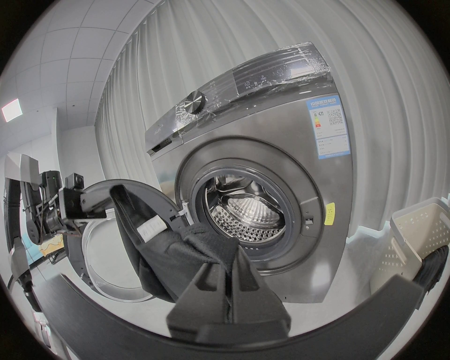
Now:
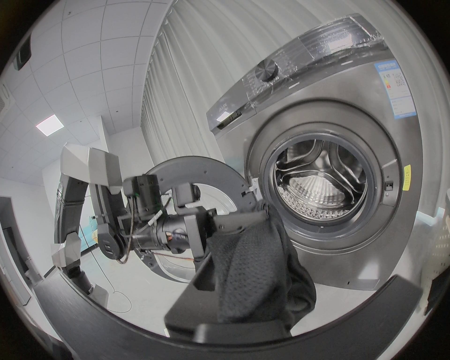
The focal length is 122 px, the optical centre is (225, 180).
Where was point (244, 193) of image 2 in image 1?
[173, 217]
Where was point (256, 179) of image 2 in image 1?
[186, 204]
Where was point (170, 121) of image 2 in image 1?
[122, 126]
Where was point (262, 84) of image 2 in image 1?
[189, 116]
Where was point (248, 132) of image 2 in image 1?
[177, 160]
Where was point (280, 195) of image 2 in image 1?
[212, 217]
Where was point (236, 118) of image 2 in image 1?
[168, 144]
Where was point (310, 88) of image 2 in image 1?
[231, 125]
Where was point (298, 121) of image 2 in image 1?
[218, 156]
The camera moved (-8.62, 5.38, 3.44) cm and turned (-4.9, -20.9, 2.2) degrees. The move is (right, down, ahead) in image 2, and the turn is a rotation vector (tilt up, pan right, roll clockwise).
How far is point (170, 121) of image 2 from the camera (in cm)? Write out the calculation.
Same point in image 1: (122, 126)
Lens distortion: too large to triangulate
Depth ≈ 163.2 cm
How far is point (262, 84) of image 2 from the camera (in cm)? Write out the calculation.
Same point in image 1: (189, 116)
Lens distortion: too large to triangulate
Depth ≈ 25.6 cm
